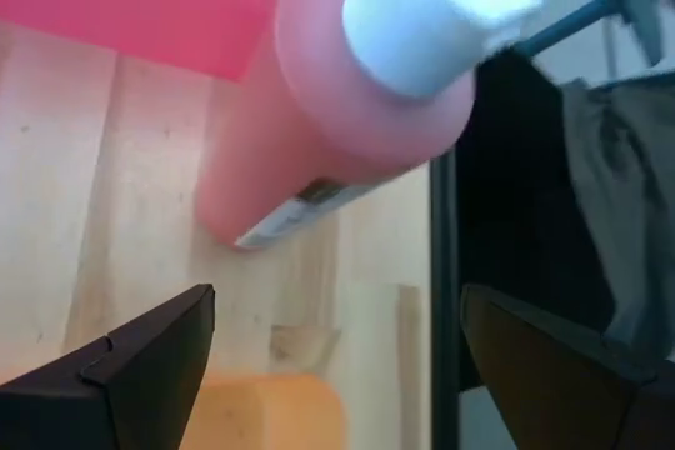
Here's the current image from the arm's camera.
left-right and up-down from the gripper's centerline to the smooth white cap: right 0.9 cm and up 6.2 cm
jaw tip to the pink paint bottle distance: 5.3 cm
the smooth white cap camera depth: 6.6 cm
